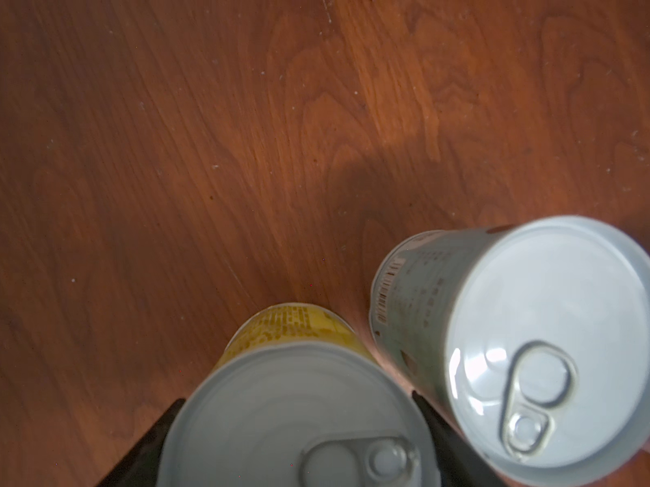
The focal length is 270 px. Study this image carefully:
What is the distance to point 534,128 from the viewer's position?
16.0 cm

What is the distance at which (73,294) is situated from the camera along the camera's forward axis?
0.116 metres

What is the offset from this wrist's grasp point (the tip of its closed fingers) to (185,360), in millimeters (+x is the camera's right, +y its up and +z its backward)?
(-57, 2, -32)

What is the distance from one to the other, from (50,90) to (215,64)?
76 millimetres

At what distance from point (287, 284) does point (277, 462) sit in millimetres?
77

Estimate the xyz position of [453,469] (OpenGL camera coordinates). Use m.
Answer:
(0.031, -0.051, -0.067)

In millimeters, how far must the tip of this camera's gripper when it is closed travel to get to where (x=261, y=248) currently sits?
69

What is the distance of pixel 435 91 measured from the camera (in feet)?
0.494

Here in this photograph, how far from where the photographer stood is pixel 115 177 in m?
0.121

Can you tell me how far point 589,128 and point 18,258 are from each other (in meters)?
0.295

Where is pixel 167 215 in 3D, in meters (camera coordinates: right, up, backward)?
(-0.075, 0.012, -0.124)

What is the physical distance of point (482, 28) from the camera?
15.6 cm

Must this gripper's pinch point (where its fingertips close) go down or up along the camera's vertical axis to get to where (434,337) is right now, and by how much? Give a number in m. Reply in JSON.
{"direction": "up", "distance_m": 0.028}

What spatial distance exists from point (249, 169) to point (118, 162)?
0.061 metres

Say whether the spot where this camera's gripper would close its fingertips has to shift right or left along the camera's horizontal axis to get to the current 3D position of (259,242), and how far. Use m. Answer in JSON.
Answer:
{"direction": "left", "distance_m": 0.023}

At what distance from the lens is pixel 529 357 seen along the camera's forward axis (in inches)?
3.44

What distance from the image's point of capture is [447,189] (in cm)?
15.0

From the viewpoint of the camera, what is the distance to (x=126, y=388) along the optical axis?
0.389 feet

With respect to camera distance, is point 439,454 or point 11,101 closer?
point 439,454

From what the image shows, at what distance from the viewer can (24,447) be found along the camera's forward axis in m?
0.110

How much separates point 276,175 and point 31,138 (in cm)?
11.2

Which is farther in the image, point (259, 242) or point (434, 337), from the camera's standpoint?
point (259, 242)

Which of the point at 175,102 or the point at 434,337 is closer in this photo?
the point at 434,337

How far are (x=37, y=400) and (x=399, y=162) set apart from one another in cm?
20.3

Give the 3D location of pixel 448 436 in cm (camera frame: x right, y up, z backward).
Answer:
(3.2, -4.8, -7.4)
